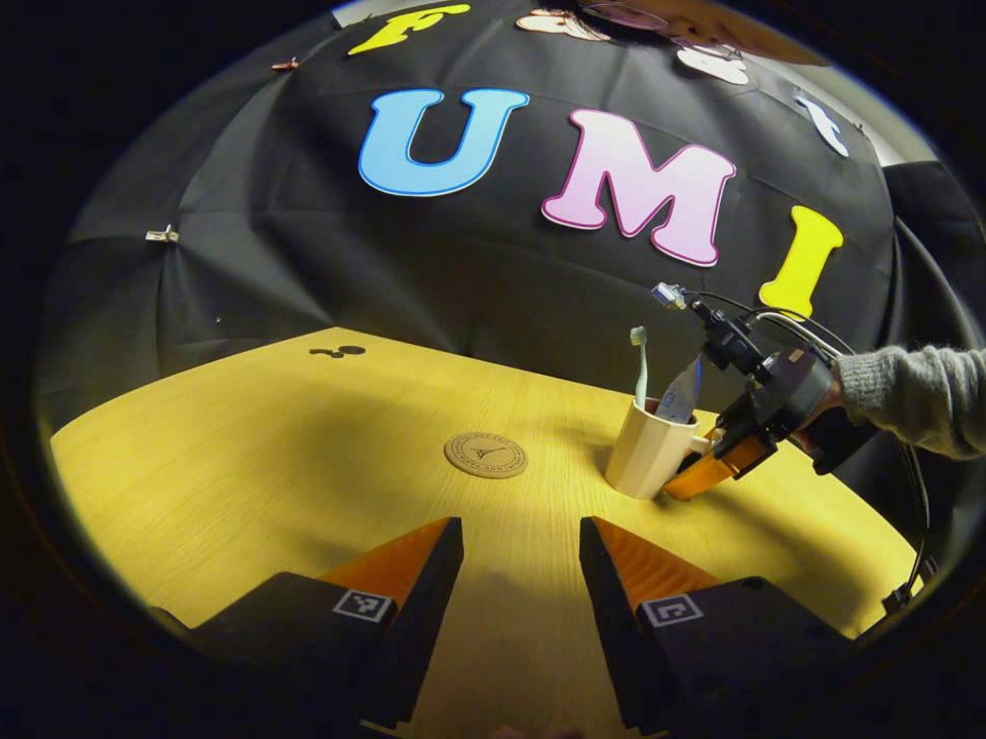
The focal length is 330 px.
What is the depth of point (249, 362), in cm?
38.8
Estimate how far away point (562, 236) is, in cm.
55.1
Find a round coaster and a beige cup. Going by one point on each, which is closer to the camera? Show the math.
Round coaster: at (485, 455), depth: about 34.9 cm
Beige cup: at (654, 442), depth: about 29.6 cm
Depths: 29.6 < 34.9
Closer: beige cup
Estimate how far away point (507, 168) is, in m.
0.485
